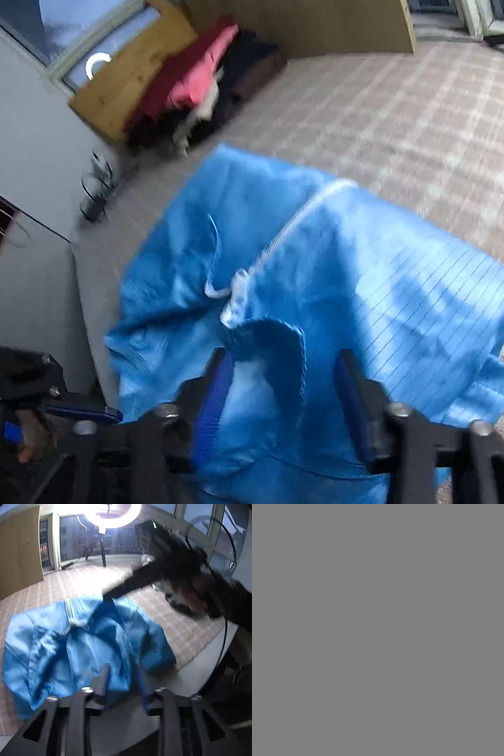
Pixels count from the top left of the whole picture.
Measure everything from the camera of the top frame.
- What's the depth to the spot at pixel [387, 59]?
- 339 millimetres.
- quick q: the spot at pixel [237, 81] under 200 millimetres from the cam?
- No.
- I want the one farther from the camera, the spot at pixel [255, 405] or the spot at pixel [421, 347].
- The spot at pixel [255, 405].
